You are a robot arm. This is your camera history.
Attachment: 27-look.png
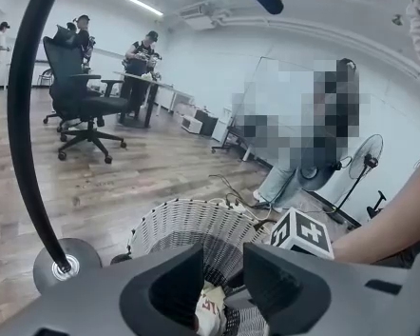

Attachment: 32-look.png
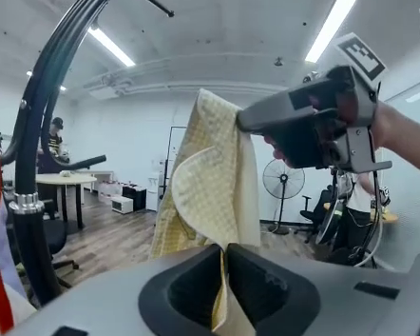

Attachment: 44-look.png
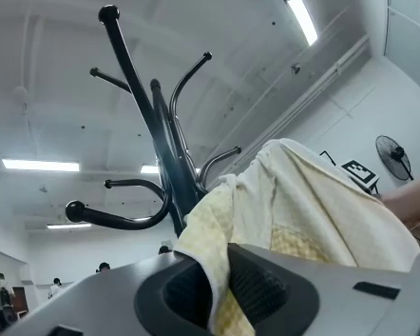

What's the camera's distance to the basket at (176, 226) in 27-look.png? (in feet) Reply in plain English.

It's 1.4 feet away.

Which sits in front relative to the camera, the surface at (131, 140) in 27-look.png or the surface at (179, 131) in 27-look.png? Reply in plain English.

The surface at (131, 140) in 27-look.png, by the look of it.

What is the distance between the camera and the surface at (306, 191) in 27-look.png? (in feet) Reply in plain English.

It's about 7.7 feet away.

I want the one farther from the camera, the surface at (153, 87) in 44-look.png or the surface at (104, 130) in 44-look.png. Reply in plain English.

The surface at (104, 130) in 44-look.png is further.

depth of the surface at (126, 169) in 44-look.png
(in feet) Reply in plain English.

Depth: 10.6 feet.

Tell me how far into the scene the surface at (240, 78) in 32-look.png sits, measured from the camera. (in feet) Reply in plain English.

Roughly 10.1 feet from the viewpoint.

